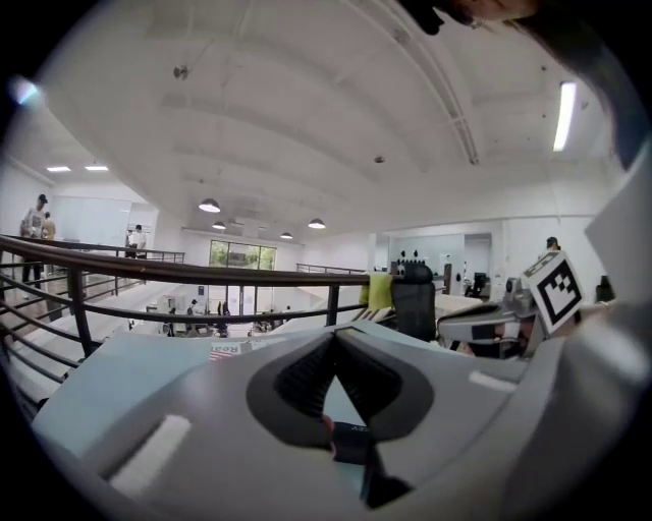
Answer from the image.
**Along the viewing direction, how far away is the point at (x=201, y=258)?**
Roughly 4.97 meters

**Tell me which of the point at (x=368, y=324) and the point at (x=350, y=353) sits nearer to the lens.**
The point at (x=350, y=353)

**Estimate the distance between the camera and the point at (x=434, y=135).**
Roughly 2.11 meters

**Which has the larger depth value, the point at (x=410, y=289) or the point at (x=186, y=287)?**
The point at (x=186, y=287)

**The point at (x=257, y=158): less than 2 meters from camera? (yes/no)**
No

